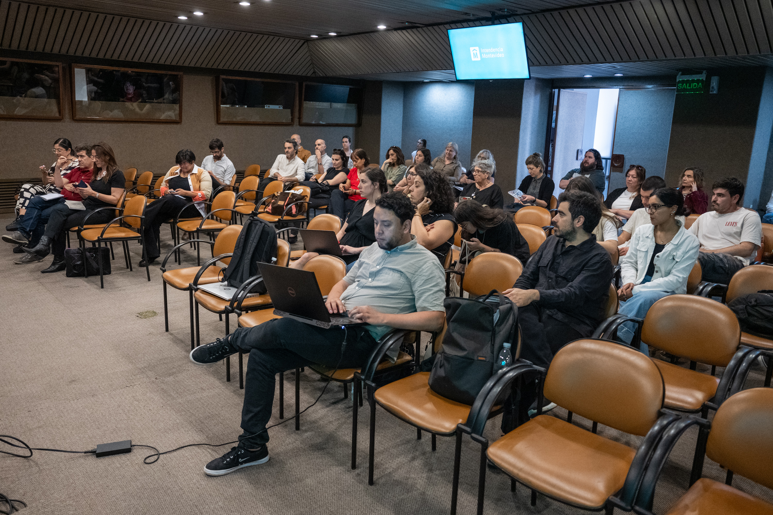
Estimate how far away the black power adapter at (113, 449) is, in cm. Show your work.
Endpoints: (96, 451), (131, 445)
Real size ≈ 18.8 cm
Size in the image = √((131 - 96)² + (451 - 445)²) = 36 px
Focal length ≈ 560 px
Depth = focal length · real size / size in the image = 560 · 18.8 / 36 = 292.4 cm
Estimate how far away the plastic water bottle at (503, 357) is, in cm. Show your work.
Endpoints: (506, 342), (499, 369)
Real size ≈ 12.2 cm
Size in the image = √((506 - 499)² + (369 - 342)²) = 28 px
Depth = focal length · real size / size in the image = 560 · 12.2 / 28 = 244.0 cm
